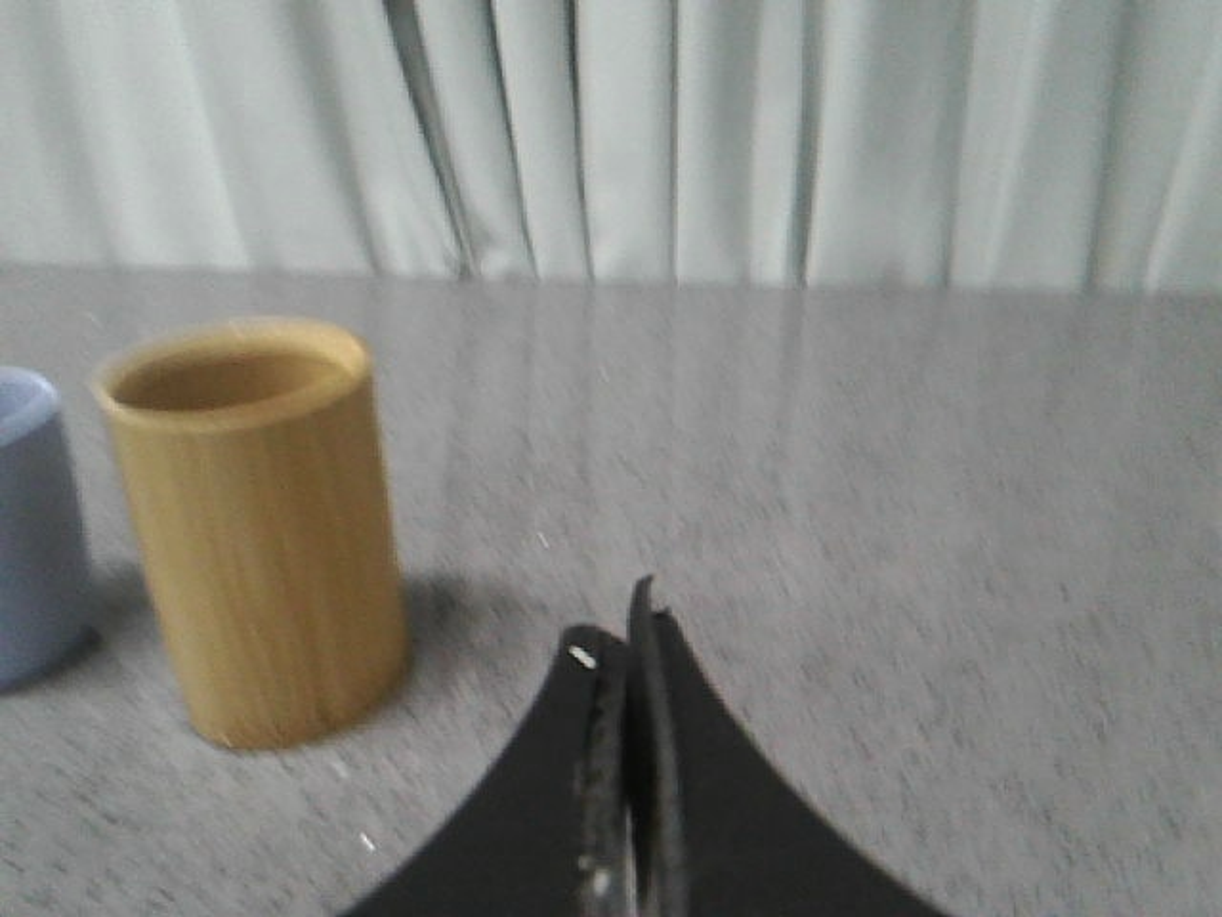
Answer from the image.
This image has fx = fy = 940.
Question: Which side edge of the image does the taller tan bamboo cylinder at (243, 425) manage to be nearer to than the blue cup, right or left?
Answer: right

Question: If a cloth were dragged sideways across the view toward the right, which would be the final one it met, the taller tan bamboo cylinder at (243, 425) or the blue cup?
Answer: the taller tan bamboo cylinder

